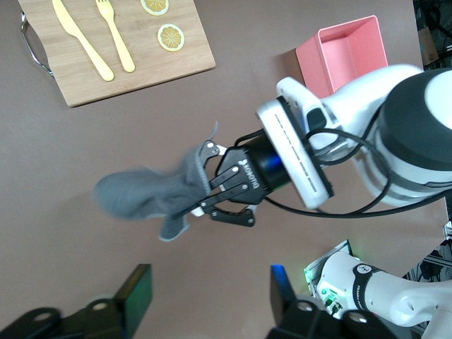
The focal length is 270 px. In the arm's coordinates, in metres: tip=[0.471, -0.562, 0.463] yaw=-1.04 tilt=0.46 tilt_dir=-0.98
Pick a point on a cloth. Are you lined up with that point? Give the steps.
Cloth: pixel (142, 193)
Where the gripper would land: (148, 212)
Gap right in the picture ≈ -0.007 m
Gap up in the picture ≈ 0.025 m
Picture right, in the arm's axes = (cos(yaw), sin(yaw)) = (cos(-1.04), sin(-1.04)) = (0.506, -0.862)
Picture up, in the arm's axes = (-sin(yaw), cos(yaw)) = (0.862, 0.506)
Move = gap right * picture right + gap up * picture up = -0.007 * (0.506, -0.862) + 0.025 * (0.862, 0.506) = (0.018, 0.019) m
New position = tip + move = (0.471, -0.562) + (0.018, 0.019) = (0.489, -0.543) m
Distance to move = sqrt(0.018^2 + 0.019^2) = 0.026 m
Lined up (within 0.02 m)? 0.026 >= 0.02, so no
